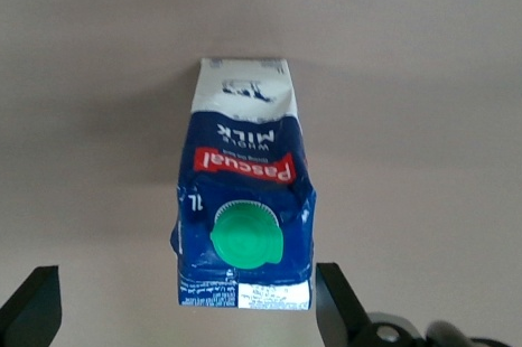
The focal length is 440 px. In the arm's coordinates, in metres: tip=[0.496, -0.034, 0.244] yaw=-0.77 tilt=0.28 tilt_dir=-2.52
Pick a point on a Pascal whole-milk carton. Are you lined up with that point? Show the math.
Pascal whole-milk carton: pixel (242, 235)
Where the gripper would land: (199, 187)
Gap right in the picture ≈ 0.022 m
Gap up in the picture ≈ -0.017 m
Picture right, in the arm's axes = (cos(yaw), sin(yaw)) = (cos(-0.77), sin(-0.77)) = (0.718, -0.696)
Picture up, in the arm's axes = (-sin(yaw), cos(yaw)) = (0.696, 0.718)
Move = gap right * picture right + gap up * picture up = 0.022 * (0.718, -0.696) + (-0.017) * (0.696, 0.718) = (0.004, -0.028) m
Target = tip + move = (0.496, -0.034) + (0.004, -0.028) = (0.500, -0.062) m
Distance to move = sqrt(0.004^2 + (-0.028)^2) = 0.028 m
Lined up (within 0.02 m)? 0.028 >= 0.02, so no
